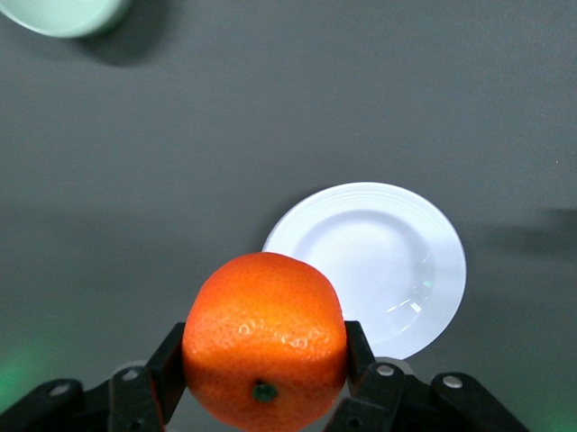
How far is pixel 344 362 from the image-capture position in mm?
133

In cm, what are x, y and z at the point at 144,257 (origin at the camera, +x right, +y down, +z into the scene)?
(-17.7, 4.6, 42.0)

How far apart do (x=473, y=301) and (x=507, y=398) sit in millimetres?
152

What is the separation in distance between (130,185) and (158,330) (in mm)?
189

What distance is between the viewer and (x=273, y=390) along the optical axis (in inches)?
4.80

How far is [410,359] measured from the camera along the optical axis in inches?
17.34

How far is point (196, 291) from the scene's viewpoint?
1.408 ft

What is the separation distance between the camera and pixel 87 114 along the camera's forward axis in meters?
0.378

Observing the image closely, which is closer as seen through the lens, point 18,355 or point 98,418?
point 98,418

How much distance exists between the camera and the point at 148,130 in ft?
1.245

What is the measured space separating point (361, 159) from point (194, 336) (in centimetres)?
29.3

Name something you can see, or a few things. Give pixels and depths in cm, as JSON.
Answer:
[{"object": "orange", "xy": [265, 352], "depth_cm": 11.9}]

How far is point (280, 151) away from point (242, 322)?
0.919 feet

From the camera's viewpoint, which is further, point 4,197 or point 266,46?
point 4,197

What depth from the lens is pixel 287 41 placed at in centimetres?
35.0

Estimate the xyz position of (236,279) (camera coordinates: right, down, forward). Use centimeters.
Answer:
(-2.1, 2.3, 13.5)

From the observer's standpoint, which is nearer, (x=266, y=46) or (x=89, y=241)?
(x=266, y=46)

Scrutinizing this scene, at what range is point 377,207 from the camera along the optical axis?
1.194ft
